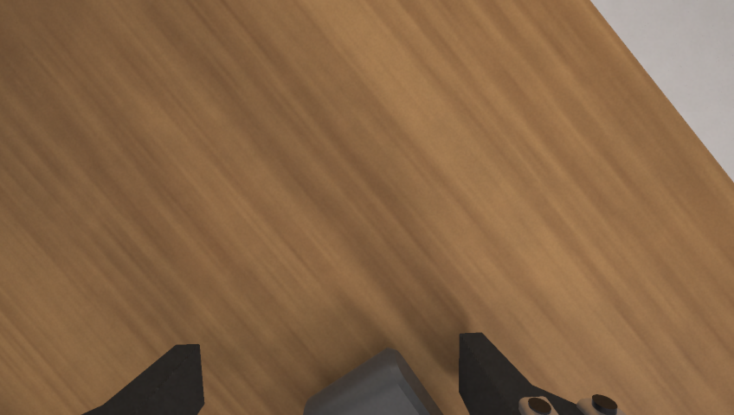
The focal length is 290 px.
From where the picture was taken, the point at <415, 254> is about 10.7 centimeters away.
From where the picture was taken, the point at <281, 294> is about 11.0 centimeters away.
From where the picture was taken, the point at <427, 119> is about 10.3 centimeters away.
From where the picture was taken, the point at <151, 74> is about 10.6 centimeters away.
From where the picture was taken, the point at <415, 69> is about 10.3 centimeters away.
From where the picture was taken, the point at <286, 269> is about 10.9 centimeters away.
